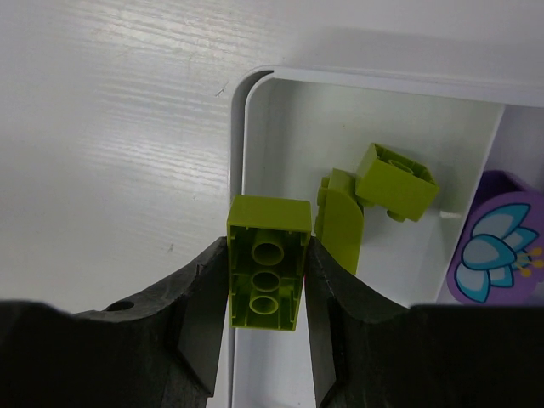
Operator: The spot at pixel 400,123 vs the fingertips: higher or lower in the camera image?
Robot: higher
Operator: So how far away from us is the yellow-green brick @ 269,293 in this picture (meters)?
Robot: 0.146 metres
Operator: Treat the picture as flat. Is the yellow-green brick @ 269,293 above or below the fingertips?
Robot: below
